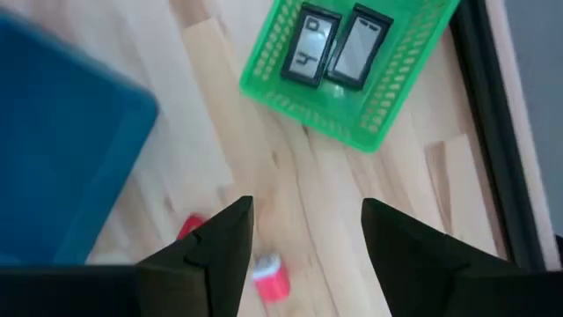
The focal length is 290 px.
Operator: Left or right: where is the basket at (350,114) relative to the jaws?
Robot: It's right for the basket at (350,114).
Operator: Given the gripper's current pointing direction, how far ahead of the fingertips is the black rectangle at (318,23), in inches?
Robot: 7 inches more.
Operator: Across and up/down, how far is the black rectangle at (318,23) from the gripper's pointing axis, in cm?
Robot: Shift 2 centimetres right and 8 centimetres up.
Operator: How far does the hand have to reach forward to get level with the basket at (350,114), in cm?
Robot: Still 16 centimetres.
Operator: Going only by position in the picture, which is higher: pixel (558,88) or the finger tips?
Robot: Pixel (558,88) is higher in the picture.
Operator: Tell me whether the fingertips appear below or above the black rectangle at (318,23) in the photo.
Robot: In the photo, the fingertips are below the black rectangle at (318,23).
